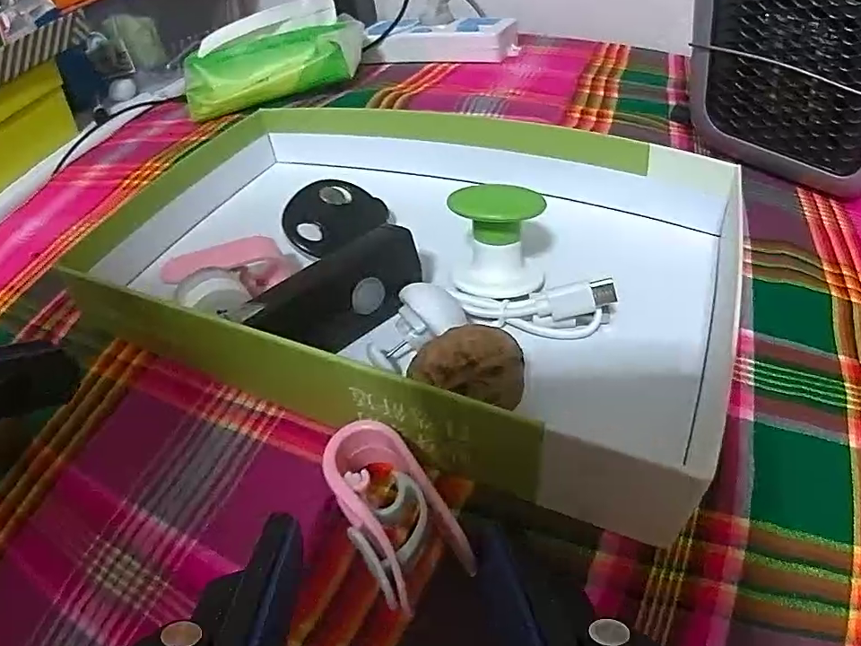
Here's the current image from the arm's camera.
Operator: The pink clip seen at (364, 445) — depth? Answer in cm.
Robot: 13.5 cm
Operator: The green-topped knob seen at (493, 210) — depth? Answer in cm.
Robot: 17.2 cm
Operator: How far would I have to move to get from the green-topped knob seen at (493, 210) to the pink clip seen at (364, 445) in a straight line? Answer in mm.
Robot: 91 mm
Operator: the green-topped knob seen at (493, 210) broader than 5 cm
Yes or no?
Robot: no
